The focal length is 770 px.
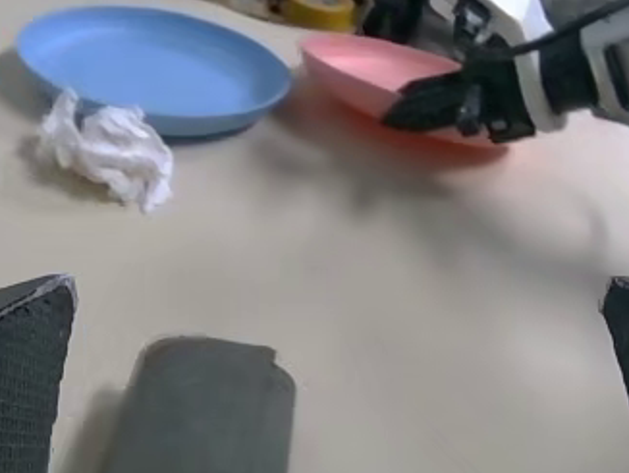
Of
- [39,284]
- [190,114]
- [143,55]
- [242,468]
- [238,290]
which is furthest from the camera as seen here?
[143,55]

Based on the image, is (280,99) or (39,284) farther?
(280,99)

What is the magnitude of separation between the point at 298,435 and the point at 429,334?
9.9 cm

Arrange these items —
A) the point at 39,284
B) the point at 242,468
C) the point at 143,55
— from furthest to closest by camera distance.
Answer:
1. the point at 143,55
2. the point at 242,468
3. the point at 39,284

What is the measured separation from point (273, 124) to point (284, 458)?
12.84 inches

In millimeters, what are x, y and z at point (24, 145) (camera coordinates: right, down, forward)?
(-172, -54, 441)

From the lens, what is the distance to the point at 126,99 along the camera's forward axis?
0.502 metres

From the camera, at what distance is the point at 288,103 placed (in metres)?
0.569

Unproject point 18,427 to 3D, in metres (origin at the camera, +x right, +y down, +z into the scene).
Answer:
(-0.032, 0.021, 0.081)

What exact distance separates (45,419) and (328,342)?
26.2 centimetres

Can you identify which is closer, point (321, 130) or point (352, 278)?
point (352, 278)

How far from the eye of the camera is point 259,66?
0.579 metres

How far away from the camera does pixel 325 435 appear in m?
0.300

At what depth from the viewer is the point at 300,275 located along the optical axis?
1.276 feet

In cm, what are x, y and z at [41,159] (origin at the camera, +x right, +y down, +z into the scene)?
(-15.8, -4.5, 43.1)

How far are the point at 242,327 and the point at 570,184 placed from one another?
12.24 inches

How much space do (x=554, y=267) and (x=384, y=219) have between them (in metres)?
0.102

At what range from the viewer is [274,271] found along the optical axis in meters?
0.388

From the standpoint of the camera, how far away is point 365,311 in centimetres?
37.4

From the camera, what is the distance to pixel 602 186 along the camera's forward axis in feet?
1.849

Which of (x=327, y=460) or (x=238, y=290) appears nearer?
(x=327, y=460)

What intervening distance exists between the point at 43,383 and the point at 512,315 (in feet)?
1.106

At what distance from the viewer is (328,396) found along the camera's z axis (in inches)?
12.53
